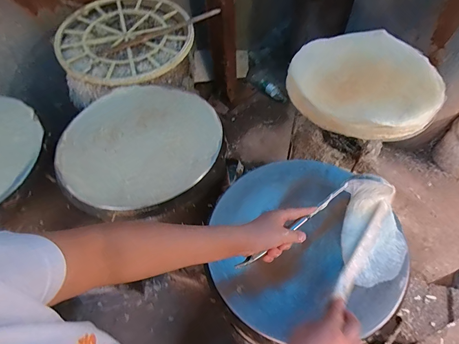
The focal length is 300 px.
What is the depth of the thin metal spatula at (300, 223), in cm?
49.9
